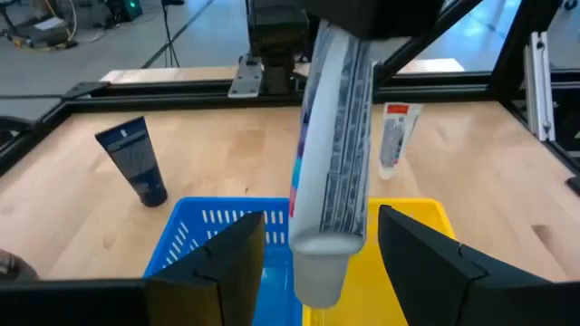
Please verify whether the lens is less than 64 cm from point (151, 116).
Yes

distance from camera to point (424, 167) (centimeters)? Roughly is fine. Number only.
36

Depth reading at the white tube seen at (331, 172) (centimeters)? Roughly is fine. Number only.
7

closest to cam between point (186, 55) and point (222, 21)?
point (186, 55)

